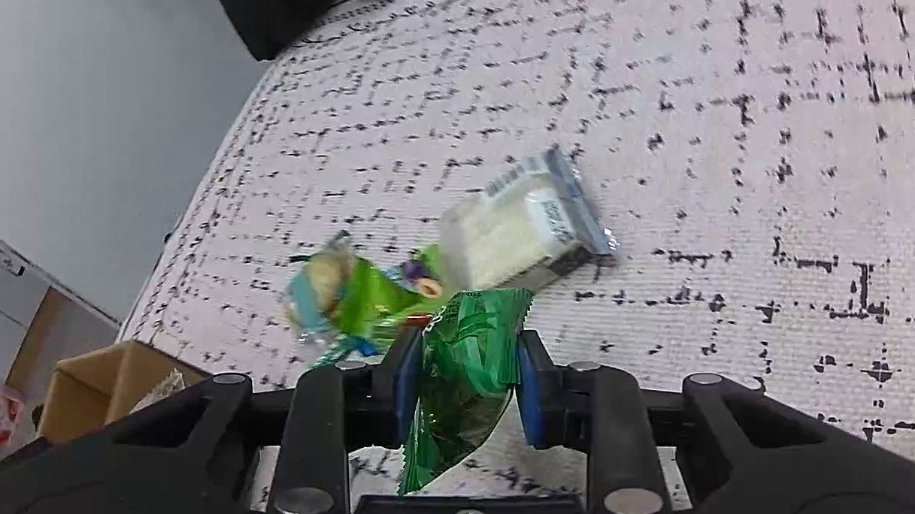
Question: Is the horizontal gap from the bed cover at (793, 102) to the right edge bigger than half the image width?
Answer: no

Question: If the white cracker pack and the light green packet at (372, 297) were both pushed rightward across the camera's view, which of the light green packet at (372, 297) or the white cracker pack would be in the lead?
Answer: the white cracker pack

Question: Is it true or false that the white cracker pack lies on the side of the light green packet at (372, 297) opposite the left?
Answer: true

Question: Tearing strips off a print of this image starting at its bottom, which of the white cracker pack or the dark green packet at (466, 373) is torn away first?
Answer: the dark green packet

